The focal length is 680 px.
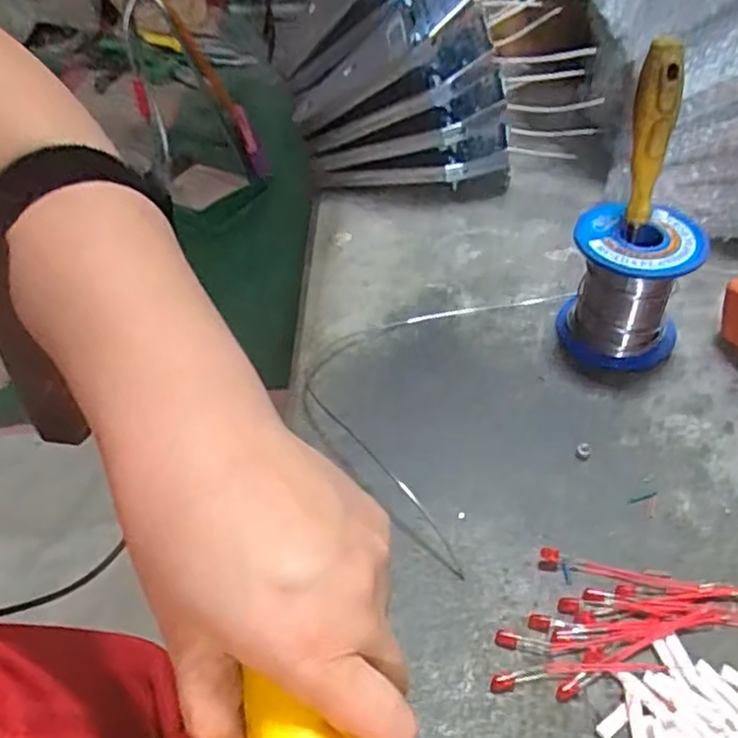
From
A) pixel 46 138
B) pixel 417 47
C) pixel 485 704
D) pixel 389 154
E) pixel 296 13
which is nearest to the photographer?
pixel 485 704

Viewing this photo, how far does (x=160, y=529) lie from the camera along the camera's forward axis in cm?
20.0

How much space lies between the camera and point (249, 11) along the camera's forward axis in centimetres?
260.4

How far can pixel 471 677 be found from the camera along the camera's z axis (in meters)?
0.24

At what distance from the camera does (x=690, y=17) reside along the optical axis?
0.44m

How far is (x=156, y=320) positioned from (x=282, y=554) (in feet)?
0.31

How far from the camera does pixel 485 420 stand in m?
0.34

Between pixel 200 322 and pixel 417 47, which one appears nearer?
pixel 200 322

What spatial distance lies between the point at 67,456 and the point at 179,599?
118.8cm

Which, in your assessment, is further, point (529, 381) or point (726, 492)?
point (529, 381)

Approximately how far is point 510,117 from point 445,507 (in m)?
0.29

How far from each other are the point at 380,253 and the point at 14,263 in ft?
0.76

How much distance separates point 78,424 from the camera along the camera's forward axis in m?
0.31

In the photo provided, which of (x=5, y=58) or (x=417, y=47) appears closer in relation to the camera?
(x=5, y=58)

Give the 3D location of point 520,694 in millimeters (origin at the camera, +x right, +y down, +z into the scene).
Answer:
(55, 118, 235)

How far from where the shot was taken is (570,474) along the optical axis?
1.013 ft

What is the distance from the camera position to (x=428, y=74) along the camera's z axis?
16.99 inches

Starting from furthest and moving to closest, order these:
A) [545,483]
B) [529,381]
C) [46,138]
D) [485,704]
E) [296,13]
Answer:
1. [296,13]
2. [529,381]
3. [545,483]
4. [46,138]
5. [485,704]

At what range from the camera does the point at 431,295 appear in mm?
404

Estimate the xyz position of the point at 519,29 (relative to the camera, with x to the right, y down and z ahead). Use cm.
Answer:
(11.1, -24.4, 51.4)

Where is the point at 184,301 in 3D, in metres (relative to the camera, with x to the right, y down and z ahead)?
(-0.064, -0.023, 0.250)

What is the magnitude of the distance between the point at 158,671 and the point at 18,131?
33.1 cm

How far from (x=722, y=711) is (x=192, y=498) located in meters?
0.19
